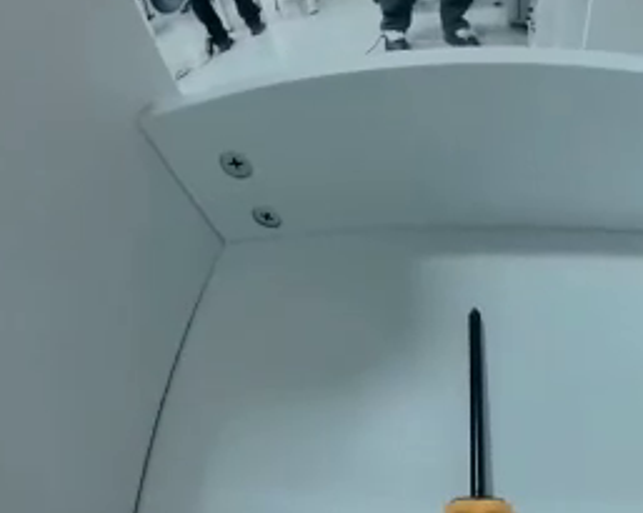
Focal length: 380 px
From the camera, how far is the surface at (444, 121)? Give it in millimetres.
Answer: 140 millimetres
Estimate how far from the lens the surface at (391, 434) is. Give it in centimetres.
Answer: 12.8 centimetres
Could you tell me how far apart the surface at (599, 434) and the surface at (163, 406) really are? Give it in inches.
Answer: 7.7 inches
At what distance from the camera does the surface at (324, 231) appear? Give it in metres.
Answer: 0.200 metres
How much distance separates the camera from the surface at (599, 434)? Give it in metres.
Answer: 0.096 metres
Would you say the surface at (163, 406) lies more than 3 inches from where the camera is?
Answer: yes
